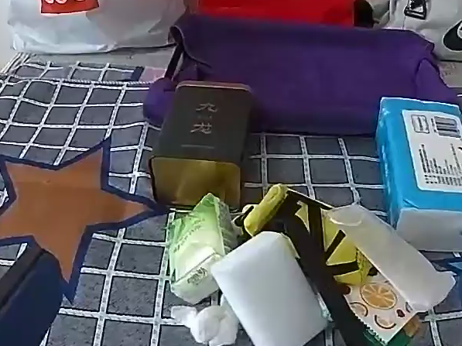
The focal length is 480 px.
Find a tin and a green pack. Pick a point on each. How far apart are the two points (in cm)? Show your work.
Tin: at (201, 142), depth ~ 40.7 cm
Green pack: at (197, 246), depth ~ 33.9 cm
Offset in the image plane ~ 7.4 cm
Depth offset = 40.7 - 33.9 = 6.8 cm
Straight-line distance = sqrt(offset in the image plane**2 + depth offset**2) = sqrt(7.4**2 + 6.8**2) = 10.0 cm
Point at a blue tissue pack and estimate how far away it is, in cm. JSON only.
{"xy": [433, 173], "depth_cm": 39.7}
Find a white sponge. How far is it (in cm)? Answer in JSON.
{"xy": [271, 296], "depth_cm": 29.8}
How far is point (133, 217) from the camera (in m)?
0.41
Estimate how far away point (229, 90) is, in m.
0.47
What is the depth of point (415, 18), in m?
0.66
